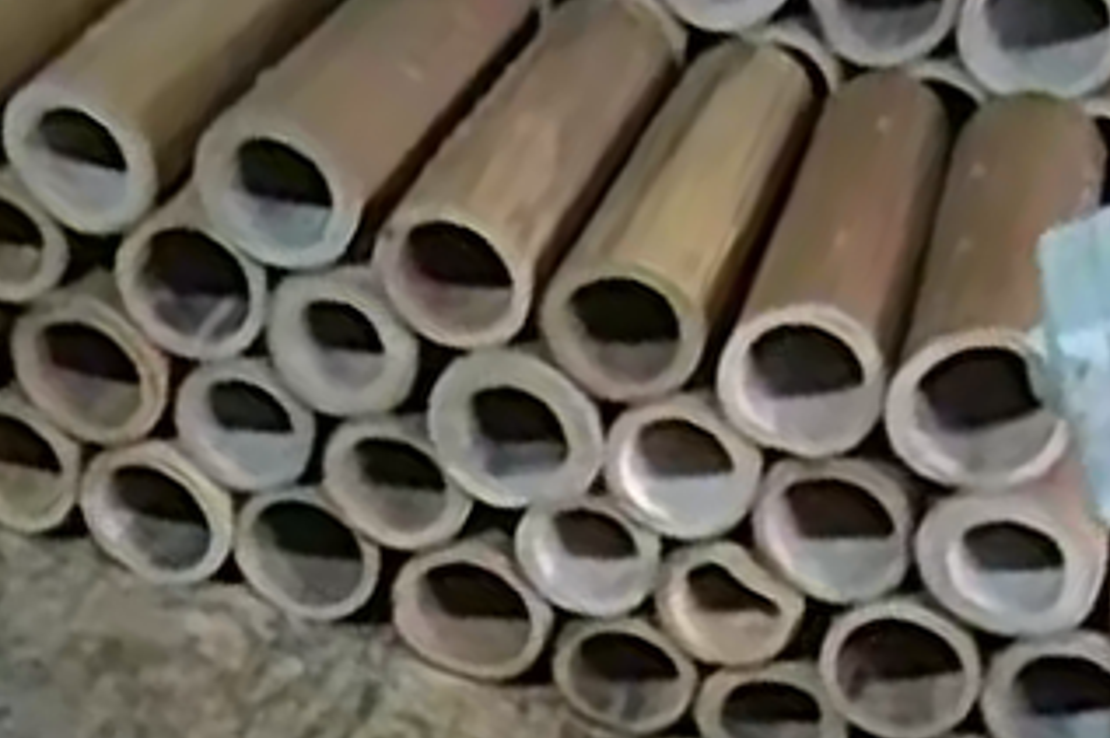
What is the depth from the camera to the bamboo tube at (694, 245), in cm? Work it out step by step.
Opposite edges: (795, 57), (586, 391)
Real span across the line of sight ≈ 13.4 cm
Span in the image = √((795 - 586)² + (391 - 57)²) = 394 px
Focal length ≈ 2260 px
Distance = focal length · real span / span in the image = 2260 · 13.4 / 394 = 76.9 cm
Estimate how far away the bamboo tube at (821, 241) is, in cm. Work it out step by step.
Opposite edges: (881, 72), (782, 454)
Real span across the line of sight ≈ 13.2 cm
Span in the image = √((881 - 782)² + (454 - 72)²) = 395 px
Distance = focal length · real span / span in the image = 2260 · 13.2 / 395 = 75.5 cm
